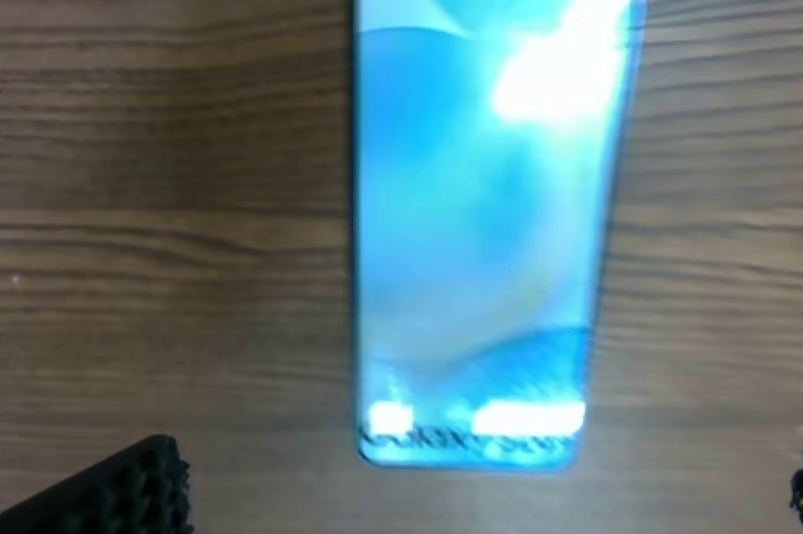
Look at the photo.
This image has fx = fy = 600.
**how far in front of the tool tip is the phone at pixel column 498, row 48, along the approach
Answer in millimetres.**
99 mm

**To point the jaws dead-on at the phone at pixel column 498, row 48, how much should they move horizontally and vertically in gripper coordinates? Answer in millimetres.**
right 6 mm; up 51 mm

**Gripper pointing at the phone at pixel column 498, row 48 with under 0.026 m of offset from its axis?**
no

